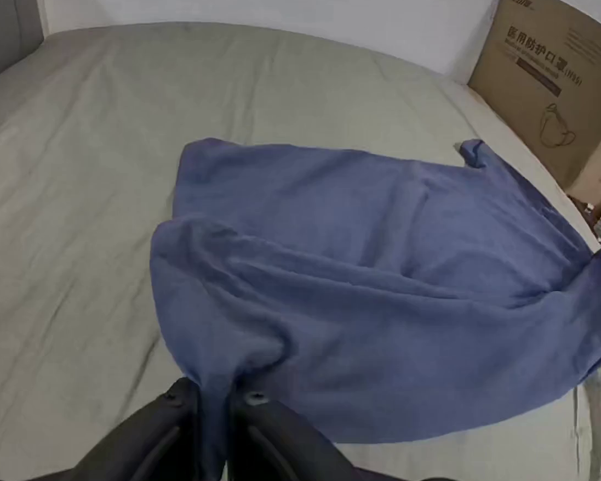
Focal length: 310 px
The distance from the camera to the surface at <150, 429> is 6.3 centimeters.
In the real scene, the surface at <339, 45> and the surface at <90, 321> are separated by 96.8 centimeters, point to point.
Along the camera's viewing axis, the surface at <206, 51> is 56.8 centimeters out.
The surface at <90, 179> has a depth from the camera of 26.8 centimeters.
The distance from the camera to the surface at <90, 321> is 18.4 centimeters.
Looking at the surface at <238, 215> and the surface at <50, 73>, what sits nearer the lens is the surface at <238, 215>.
Looking through the camera, the surface at <339, 45> is about 84.1 centimeters away.
